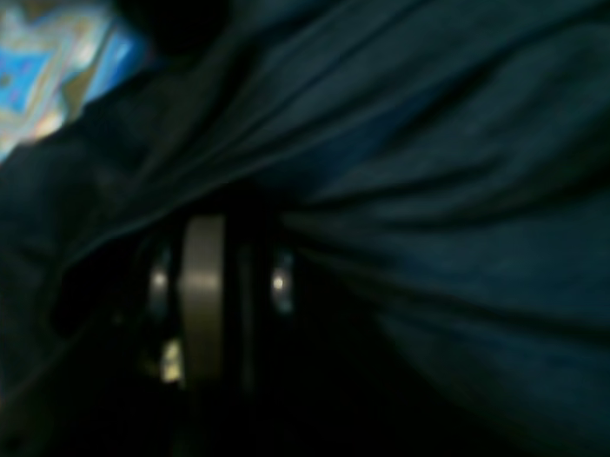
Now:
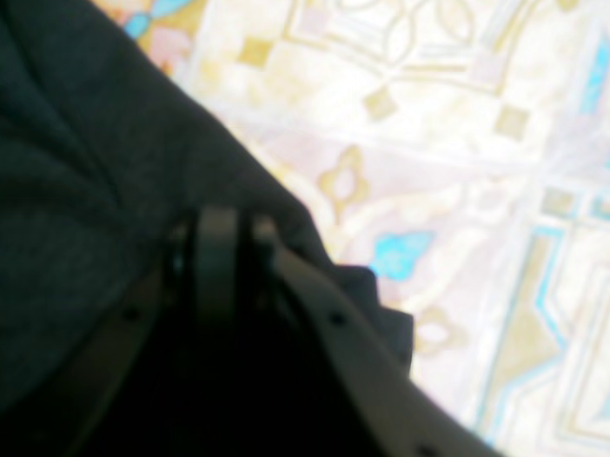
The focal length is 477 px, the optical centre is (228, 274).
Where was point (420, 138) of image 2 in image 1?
out of view
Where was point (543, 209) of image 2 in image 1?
out of view
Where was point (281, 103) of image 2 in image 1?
out of view
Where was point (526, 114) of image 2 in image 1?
out of view
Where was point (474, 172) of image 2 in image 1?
out of view
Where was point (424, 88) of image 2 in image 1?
out of view
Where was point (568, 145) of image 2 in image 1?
out of view
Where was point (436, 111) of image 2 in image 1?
out of view
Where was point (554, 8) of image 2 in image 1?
out of view
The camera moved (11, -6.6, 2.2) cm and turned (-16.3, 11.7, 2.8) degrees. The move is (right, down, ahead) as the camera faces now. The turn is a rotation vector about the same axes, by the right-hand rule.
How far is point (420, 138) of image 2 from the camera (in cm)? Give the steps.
Match in image 1: out of view, so can't triangulate
Depth: about 10.9 cm
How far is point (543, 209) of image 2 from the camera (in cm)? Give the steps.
Match in image 1: out of view, so can't triangulate
Depth: about 10.9 cm
